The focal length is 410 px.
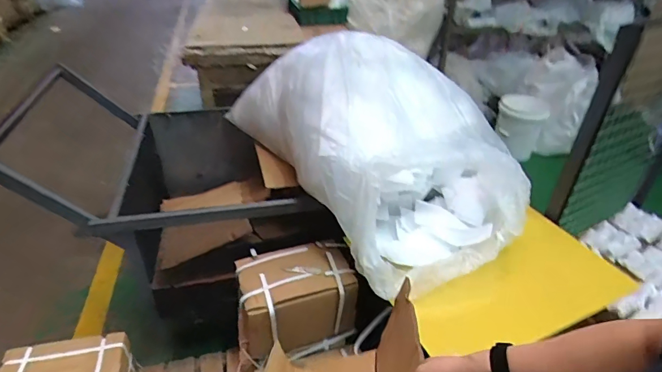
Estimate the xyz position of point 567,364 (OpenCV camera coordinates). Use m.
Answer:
(0.268, 0.203, 0.461)

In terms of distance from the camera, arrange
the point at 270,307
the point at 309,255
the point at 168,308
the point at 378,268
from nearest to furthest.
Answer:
1. the point at 378,268
2. the point at 270,307
3. the point at 309,255
4. the point at 168,308

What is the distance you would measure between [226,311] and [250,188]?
46.9cm

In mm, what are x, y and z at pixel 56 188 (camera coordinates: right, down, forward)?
(-1610, 15, 2389)

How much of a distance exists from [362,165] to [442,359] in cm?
50.7

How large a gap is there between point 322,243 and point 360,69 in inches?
20.63

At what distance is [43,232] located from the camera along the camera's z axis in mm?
1749

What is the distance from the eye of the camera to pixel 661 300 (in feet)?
4.203

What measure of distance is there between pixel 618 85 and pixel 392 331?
0.972 meters

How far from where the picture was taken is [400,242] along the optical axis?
44.57 inches

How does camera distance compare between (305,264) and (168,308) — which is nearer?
(305,264)

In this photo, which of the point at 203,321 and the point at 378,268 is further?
the point at 203,321

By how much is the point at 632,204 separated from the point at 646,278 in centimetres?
40.3

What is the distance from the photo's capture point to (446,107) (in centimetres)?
124.4

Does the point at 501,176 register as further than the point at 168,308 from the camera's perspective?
No

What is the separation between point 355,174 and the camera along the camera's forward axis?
972 millimetres

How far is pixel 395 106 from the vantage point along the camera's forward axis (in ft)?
4.054

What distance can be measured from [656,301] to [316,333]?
107.5 cm

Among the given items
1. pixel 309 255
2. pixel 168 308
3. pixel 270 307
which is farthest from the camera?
pixel 168 308

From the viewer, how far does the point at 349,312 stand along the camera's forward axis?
3.834ft

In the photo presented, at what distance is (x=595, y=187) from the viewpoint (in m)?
1.373

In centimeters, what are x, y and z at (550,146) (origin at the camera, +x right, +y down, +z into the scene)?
(139.7, -25.4, 259.3)

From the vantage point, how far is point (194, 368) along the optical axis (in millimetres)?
1283
